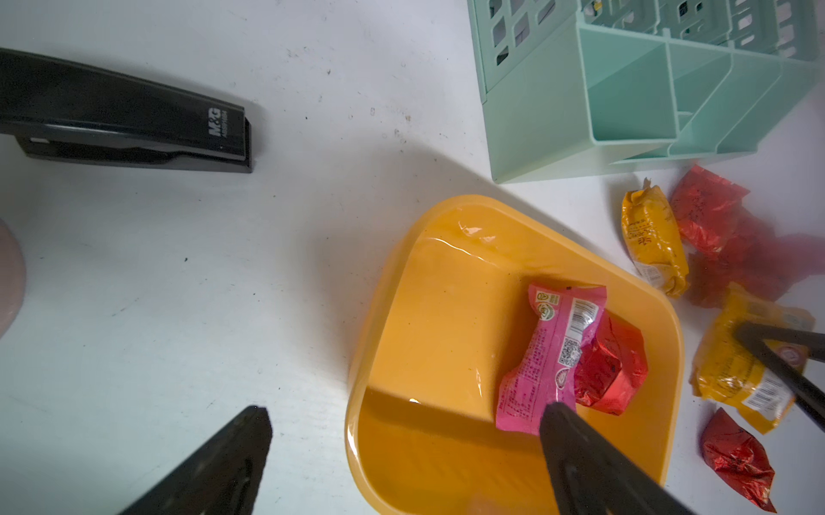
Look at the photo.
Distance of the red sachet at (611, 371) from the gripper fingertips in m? Around 0.191 metres
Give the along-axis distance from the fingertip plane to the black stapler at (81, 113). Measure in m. Around 0.073 metres
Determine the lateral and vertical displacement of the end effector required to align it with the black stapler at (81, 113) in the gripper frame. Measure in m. 0.139 metres to the left, then 0.083 metres up
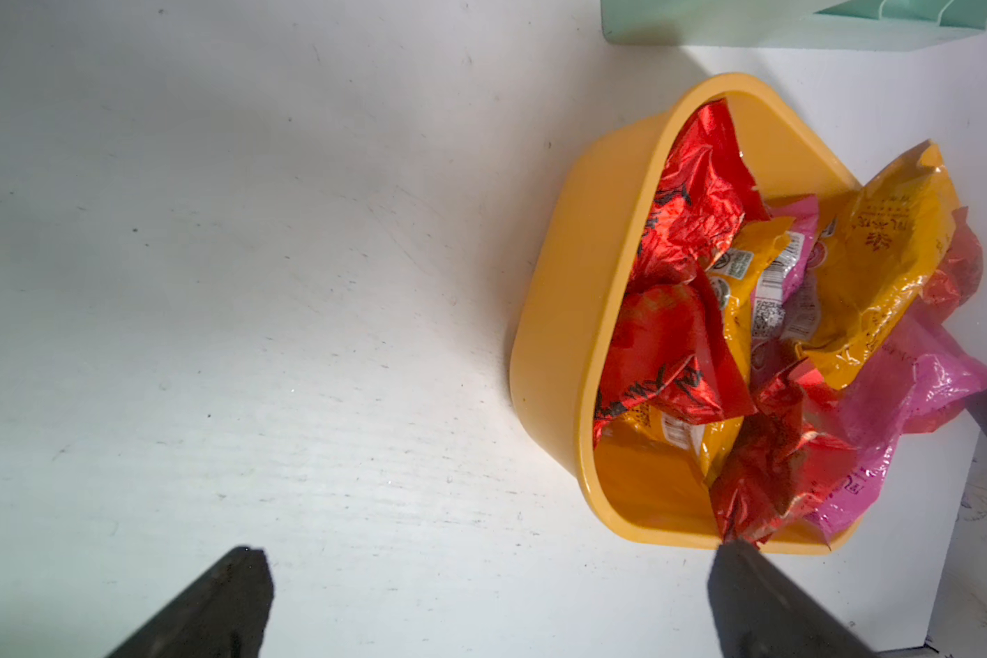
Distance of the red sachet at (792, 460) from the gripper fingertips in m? Around 0.145 metres
